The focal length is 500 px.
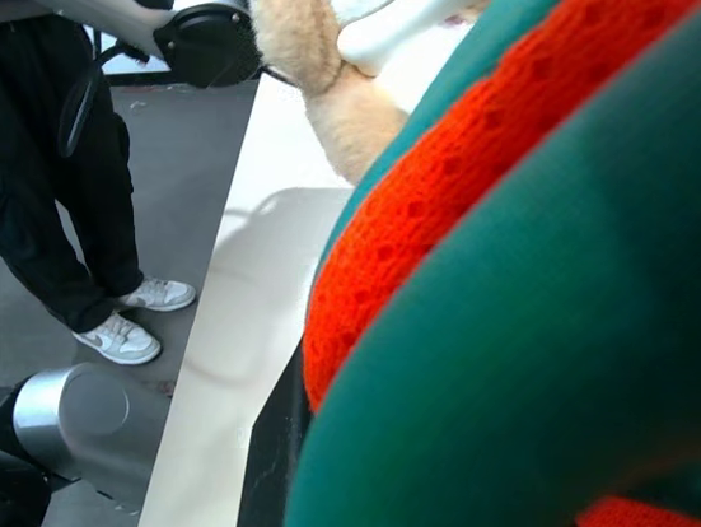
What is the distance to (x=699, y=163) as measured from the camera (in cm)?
5.1

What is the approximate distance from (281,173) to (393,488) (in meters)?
0.435

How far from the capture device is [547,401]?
0.056 metres

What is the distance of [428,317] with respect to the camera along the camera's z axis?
58 mm

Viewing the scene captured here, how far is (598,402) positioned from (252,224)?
0.379 meters

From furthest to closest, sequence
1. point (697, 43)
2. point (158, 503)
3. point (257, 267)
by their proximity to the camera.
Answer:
point (257, 267) > point (158, 503) > point (697, 43)

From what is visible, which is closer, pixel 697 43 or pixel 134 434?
pixel 697 43

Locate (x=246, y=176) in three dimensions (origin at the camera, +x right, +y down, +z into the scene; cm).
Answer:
(-9.8, -8.2, 47.0)

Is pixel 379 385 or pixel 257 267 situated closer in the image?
pixel 379 385

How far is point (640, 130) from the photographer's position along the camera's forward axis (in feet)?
0.174

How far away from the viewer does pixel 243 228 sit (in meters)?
0.412

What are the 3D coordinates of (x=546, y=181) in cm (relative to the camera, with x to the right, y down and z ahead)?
(2.2, -0.9, 5.8)

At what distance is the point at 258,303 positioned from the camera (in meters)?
0.349

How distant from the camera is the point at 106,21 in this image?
29.7cm

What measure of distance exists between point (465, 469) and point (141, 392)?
43.7cm

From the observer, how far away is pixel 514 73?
60mm

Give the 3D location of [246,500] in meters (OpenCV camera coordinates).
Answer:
(-0.015, 0.034, 0.071)

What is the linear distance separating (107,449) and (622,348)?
1.377 feet

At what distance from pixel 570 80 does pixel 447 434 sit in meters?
0.043

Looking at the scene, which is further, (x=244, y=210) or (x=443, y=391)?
(x=244, y=210)

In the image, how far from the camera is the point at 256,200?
1.449 ft

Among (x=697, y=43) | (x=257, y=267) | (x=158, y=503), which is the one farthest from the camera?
(x=257, y=267)
